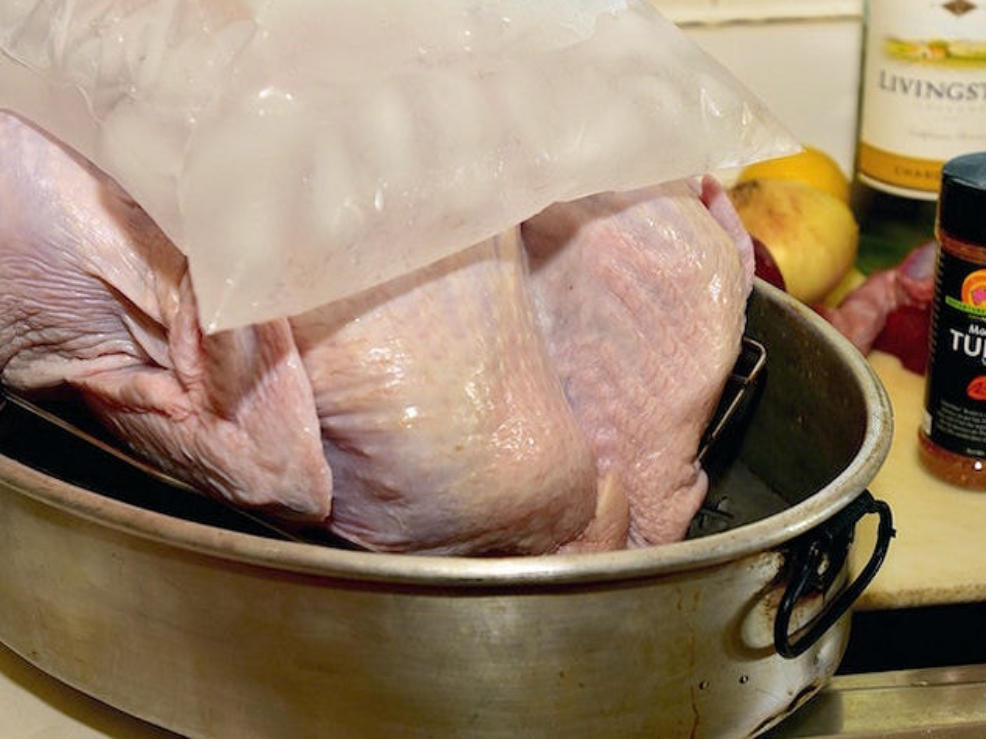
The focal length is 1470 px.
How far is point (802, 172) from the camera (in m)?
1.13
